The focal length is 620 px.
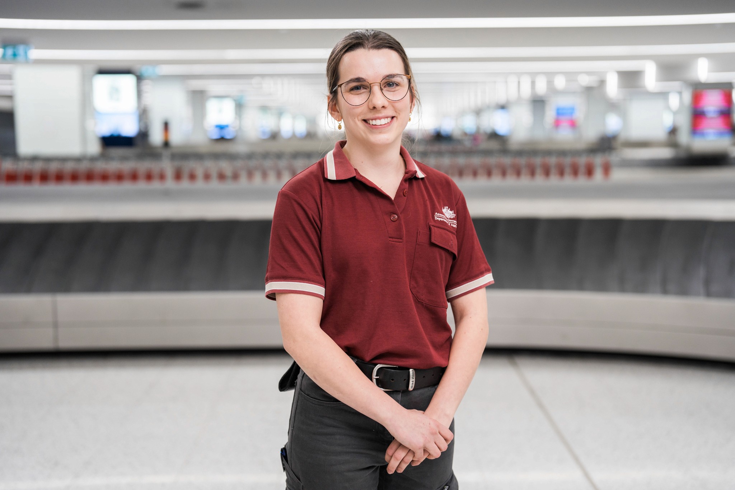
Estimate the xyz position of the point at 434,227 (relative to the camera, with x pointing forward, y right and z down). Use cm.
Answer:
(156, 17, -5)

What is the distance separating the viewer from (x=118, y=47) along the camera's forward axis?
25.7ft

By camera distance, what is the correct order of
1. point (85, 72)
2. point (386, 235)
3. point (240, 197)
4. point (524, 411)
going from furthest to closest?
point (85, 72), point (240, 197), point (524, 411), point (386, 235)

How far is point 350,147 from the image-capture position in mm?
1595

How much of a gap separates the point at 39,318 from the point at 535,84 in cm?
1937

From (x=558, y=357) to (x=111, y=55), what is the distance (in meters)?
7.70

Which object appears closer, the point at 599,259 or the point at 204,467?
the point at 204,467

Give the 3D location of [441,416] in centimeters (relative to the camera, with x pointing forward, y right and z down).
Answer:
(154, 18, 43)

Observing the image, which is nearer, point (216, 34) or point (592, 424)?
point (592, 424)

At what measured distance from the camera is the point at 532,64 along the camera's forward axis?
43.1ft

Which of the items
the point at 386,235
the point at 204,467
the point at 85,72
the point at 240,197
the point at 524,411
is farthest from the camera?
the point at 85,72

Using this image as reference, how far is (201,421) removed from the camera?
3701 millimetres

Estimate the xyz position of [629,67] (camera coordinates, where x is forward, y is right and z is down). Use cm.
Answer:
(1577, 664, -451)

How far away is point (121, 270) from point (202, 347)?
38.0 inches

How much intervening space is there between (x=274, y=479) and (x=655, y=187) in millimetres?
6549

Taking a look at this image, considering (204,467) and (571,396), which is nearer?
(204,467)

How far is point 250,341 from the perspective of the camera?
4.88 m

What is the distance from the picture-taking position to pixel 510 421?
3701mm

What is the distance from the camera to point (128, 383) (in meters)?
4.35

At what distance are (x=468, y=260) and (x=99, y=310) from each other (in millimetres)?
3948

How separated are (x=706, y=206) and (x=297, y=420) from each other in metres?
4.66

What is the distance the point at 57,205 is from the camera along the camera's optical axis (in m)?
5.58

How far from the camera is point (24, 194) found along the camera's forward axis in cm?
704
